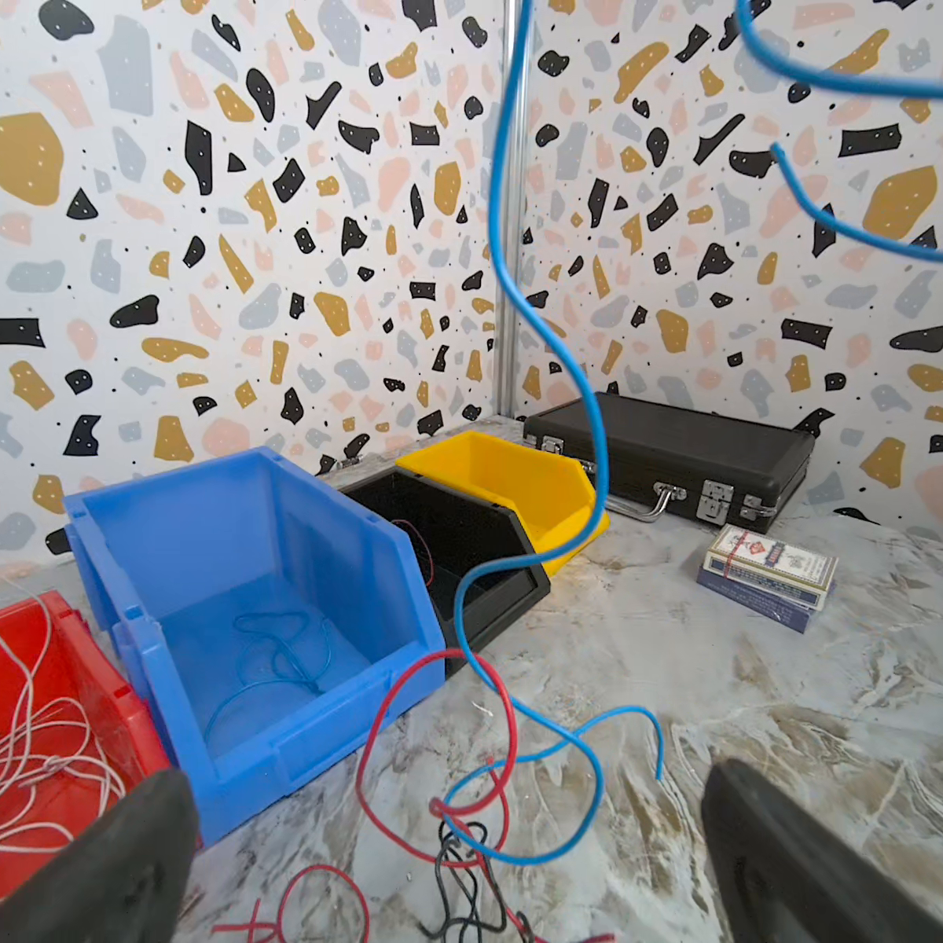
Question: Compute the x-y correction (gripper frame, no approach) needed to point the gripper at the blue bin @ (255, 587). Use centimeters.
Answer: It's 16.8 cm to the left and 19.2 cm down.

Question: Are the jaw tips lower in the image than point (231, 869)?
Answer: No.

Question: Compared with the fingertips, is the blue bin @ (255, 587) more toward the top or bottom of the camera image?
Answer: The blue bin @ (255, 587) is closer to the top edge than the fingertips.

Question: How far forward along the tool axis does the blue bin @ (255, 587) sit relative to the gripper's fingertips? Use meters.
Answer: Looks like 0.314 m.

